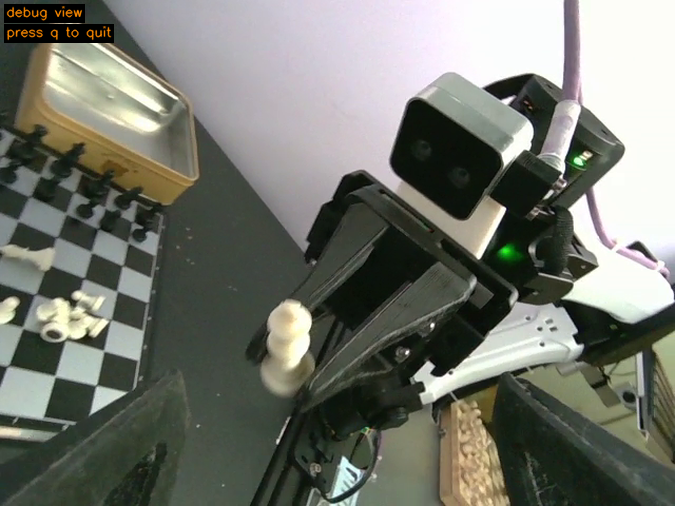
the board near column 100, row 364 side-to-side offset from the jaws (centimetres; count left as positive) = 20.4
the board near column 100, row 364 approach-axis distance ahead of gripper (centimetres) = 19.6
